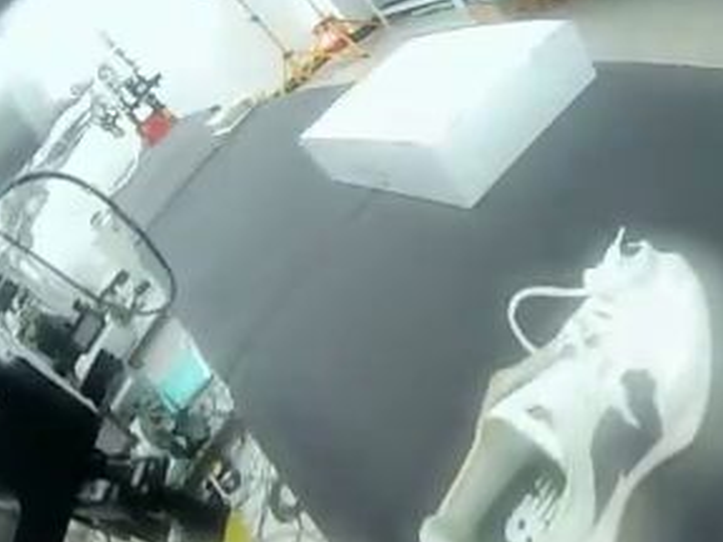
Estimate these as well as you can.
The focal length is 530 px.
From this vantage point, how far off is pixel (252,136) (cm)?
~157.2 centimeters
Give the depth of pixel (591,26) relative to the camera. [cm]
~251.3 centimeters
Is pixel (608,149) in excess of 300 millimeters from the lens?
Yes
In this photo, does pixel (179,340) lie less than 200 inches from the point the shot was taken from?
Yes
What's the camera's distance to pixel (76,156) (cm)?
~372.6 centimeters
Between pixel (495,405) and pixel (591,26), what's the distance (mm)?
~2887 millimeters
